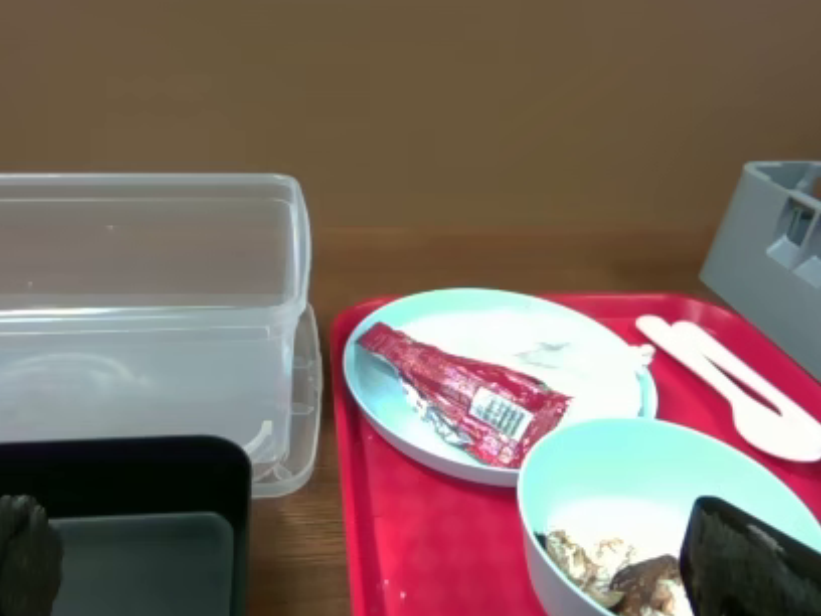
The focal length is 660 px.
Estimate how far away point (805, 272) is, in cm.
45.0
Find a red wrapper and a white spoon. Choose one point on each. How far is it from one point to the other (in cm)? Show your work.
Red wrapper: at (498, 409), depth ≈ 34.9 cm
White spoon: at (779, 437), depth ≈ 36.2 cm
Difference across the image ≈ 16.2 cm
Depth difference = 36.2 - 34.9 = 1.3 cm
Distance = √(difference across the image² + depth difference²) = √(16.2² + 1.3²) = 16.3 cm
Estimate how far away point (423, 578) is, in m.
0.287
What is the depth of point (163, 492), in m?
0.306
